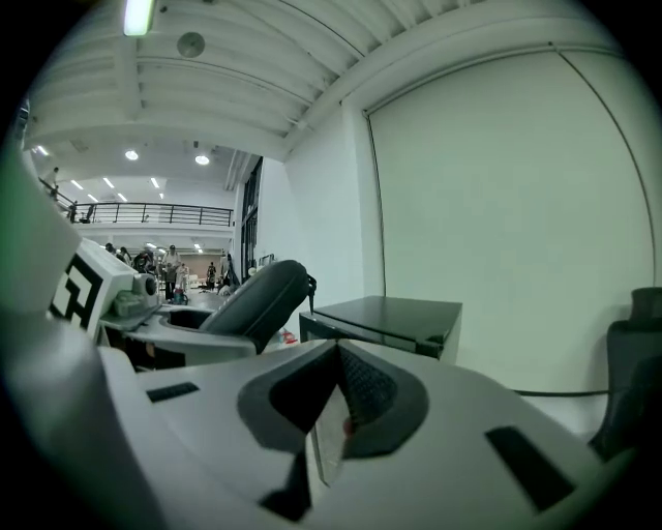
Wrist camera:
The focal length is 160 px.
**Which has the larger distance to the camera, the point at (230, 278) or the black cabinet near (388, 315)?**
It would be the point at (230, 278).

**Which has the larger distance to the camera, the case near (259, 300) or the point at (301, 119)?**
It would be the point at (301, 119).

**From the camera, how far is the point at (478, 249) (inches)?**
It's roughly 24.6 in from the lens.

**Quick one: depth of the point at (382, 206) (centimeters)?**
The camera is 107.2 cm from the point at (382, 206).

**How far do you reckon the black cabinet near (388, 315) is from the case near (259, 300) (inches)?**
They're about 13.9 in apart.

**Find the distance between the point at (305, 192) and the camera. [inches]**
It's about 59.0 in away.

